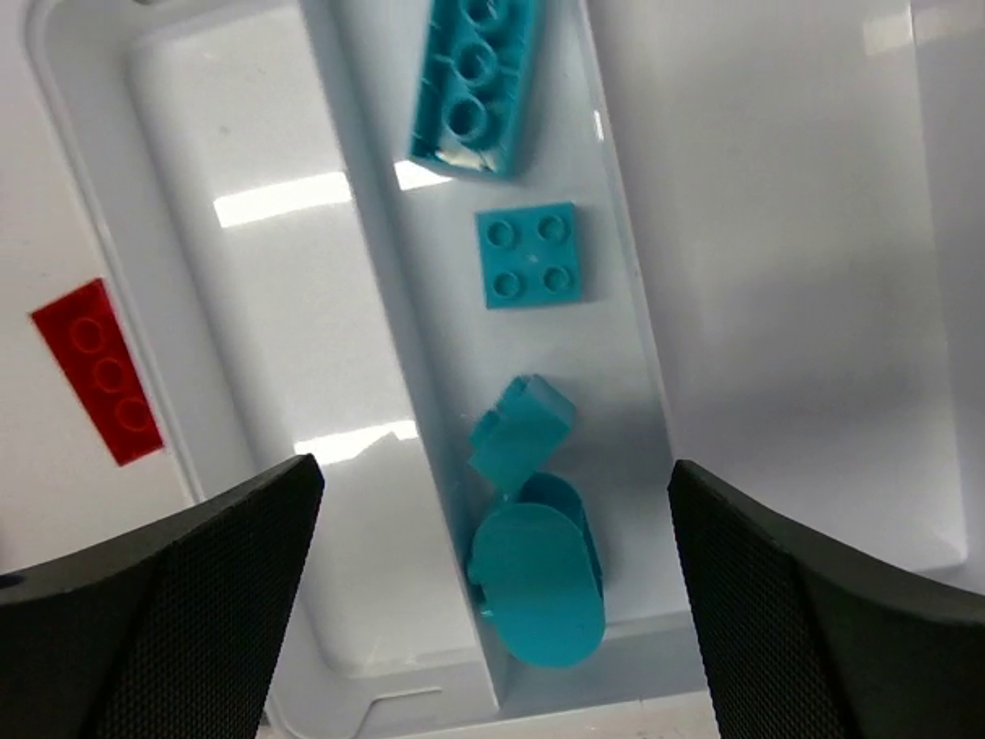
Query: In the photo, do the fingertips sit to the right or to the left of the red brick located at (98, 392)?
Result: right
Query: Taking the long brick located at (474, 83) as the starting point, is the red brick located at (98, 392) up or down in the frame?
Result: down
Query: Relative to the long brick located at (474, 83), tell me if the red brick located at (98, 392) is right or left in the image.
Result: left
